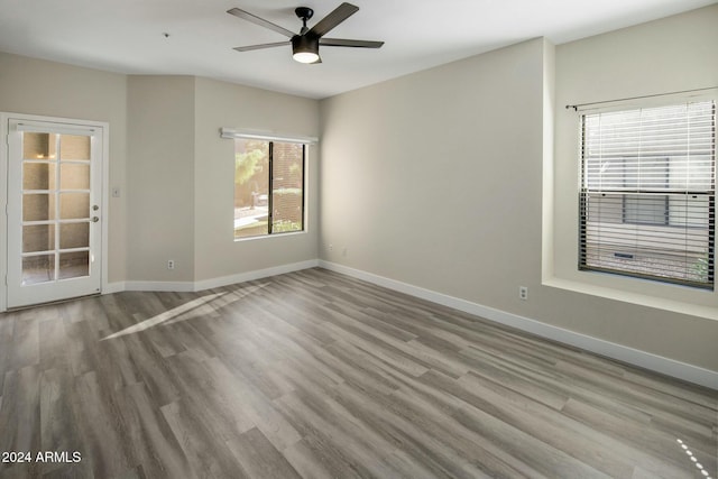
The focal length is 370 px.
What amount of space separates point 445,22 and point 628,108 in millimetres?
1683

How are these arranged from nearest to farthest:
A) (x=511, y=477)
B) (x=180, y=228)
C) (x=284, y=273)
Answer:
1. (x=511, y=477)
2. (x=180, y=228)
3. (x=284, y=273)

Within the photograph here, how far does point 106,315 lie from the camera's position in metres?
3.87

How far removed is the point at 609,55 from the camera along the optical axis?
3162 mm

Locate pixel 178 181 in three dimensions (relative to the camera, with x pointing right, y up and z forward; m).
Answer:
(-2.29, 0.74, 4.71)

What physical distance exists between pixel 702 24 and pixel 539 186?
157 centimetres

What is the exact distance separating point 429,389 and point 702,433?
1547mm

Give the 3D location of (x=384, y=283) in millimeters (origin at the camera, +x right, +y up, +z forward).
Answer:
(343, -594, 5027)

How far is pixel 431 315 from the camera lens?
3961 millimetres

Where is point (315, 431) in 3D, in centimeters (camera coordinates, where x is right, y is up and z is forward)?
(-25, -109, 210)

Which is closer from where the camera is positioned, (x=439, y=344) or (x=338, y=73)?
(x=439, y=344)

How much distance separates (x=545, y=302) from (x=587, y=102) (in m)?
1.83

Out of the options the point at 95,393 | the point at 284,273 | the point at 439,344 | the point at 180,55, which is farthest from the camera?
the point at 284,273

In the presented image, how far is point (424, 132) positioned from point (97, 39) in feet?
11.1

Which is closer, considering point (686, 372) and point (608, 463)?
point (608, 463)

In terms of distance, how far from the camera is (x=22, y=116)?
3891 mm

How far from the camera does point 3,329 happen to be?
3.48m

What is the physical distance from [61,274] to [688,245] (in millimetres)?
6199

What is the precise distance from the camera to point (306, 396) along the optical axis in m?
2.45

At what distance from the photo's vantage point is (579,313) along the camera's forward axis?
10.5 feet

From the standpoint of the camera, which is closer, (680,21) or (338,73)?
(680,21)

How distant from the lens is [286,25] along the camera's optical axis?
314 centimetres

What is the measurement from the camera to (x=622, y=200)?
3234mm
